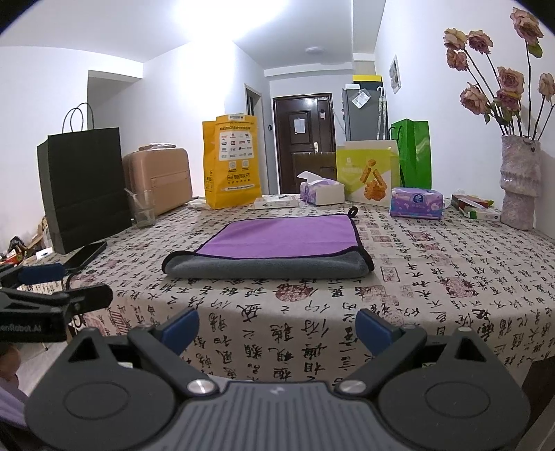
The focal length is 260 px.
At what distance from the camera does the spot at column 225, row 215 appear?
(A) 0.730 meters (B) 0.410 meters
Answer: A
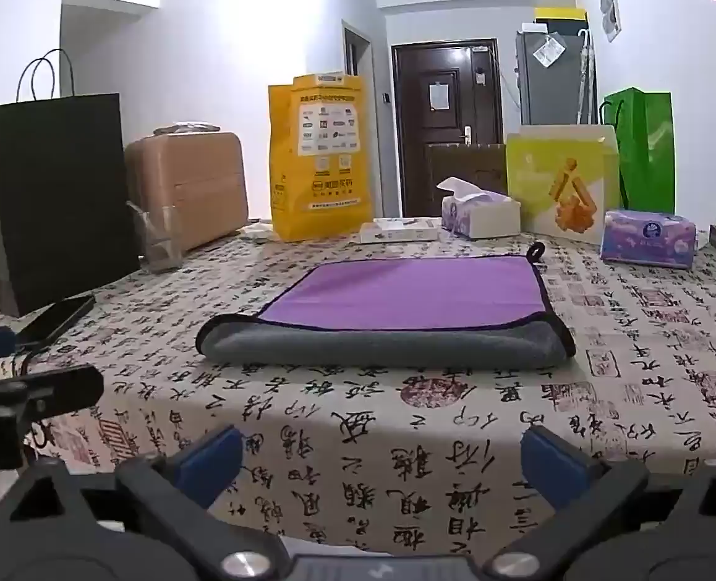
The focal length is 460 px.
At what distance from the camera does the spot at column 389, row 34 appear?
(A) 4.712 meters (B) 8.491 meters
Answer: A
